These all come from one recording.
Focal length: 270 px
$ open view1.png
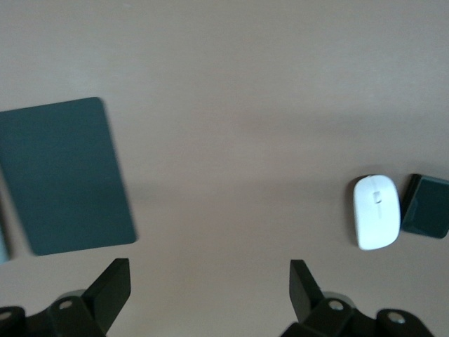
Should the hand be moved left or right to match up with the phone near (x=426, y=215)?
Right
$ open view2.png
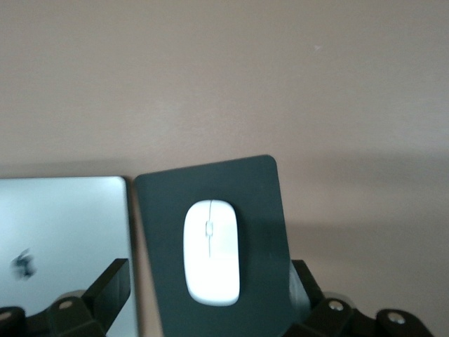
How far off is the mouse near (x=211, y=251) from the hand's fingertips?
0.114 m
